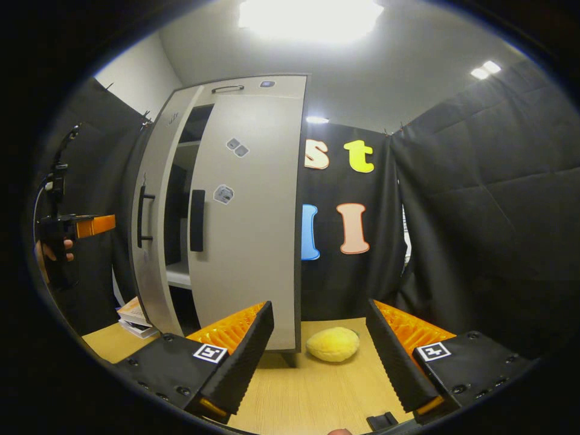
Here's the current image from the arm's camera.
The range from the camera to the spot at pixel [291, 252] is 416mm.
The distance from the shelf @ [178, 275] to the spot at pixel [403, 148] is 1327mm.
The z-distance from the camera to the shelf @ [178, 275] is 523mm.
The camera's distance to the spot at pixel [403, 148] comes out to 962mm.
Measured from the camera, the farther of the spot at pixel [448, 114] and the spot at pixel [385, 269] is the spot at pixel [385, 269].
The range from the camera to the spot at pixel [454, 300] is 518mm.
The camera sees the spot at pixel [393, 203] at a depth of 1012mm.
